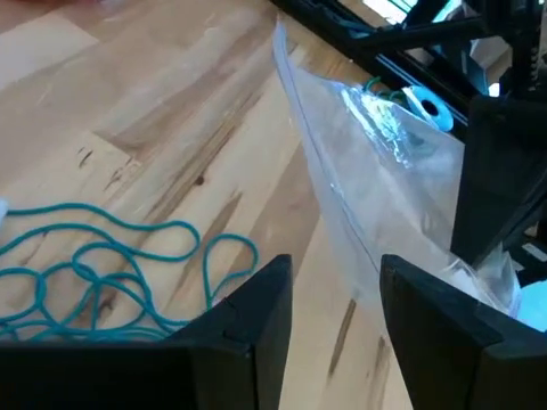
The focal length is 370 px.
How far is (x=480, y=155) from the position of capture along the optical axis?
166 millimetres

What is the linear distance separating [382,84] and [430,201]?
33.0cm

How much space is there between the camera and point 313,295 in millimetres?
259

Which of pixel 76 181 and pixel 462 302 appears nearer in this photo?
pixel 462 302

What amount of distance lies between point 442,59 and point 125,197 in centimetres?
46.1

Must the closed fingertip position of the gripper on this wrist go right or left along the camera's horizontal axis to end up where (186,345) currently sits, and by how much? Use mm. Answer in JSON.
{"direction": "left", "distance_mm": 25}

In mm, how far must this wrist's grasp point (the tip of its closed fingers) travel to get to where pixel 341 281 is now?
174

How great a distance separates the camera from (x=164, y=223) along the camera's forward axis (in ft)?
0.791

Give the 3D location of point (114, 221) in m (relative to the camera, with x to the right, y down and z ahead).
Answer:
(-0.096, 0.010, 0.228)

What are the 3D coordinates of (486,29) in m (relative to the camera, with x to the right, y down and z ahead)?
(0.097, -0.080, 0.162)

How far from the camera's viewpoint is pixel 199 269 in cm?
23.5

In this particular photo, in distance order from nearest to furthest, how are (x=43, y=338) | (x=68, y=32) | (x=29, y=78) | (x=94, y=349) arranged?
(x=94, y=349) < (x=43, y=338) < (x=29, y=78) < (x=68, y=32)

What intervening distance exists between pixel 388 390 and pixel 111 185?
0.748ft

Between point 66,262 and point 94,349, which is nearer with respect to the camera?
point 94,349

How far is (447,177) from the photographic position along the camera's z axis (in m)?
0.180

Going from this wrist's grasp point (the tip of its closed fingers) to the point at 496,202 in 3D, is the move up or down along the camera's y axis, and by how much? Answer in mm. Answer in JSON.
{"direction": "up", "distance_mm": 21}

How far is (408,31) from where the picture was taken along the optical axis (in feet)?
1.393

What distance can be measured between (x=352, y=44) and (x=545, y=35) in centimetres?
33.1

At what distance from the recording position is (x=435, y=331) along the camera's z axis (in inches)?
2.68

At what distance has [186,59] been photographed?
0.332 m

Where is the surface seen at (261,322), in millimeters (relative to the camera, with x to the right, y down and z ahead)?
(-2, 21, 66)

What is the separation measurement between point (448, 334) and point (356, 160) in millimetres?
119

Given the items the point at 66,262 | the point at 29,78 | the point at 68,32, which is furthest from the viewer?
the point at 68,32

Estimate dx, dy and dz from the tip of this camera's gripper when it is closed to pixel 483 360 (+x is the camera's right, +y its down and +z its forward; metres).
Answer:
(0.016, 0.004, -0.055)

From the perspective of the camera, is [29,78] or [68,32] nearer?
[29,78]

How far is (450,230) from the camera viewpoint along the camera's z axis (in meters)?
0.163

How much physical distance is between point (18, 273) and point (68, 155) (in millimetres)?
81
